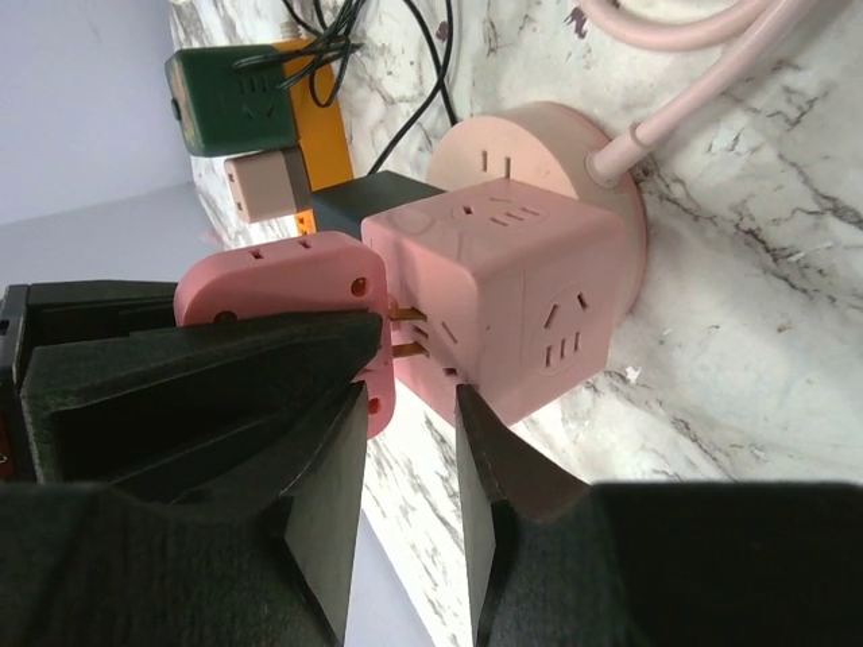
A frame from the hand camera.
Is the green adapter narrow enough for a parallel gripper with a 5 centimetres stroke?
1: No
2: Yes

1

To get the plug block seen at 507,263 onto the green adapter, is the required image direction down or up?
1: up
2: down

1

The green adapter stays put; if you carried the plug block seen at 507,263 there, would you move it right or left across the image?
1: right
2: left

2

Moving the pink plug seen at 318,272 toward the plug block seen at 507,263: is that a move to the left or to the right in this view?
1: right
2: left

1

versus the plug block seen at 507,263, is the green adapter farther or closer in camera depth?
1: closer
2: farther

2

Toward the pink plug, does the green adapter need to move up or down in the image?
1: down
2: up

1

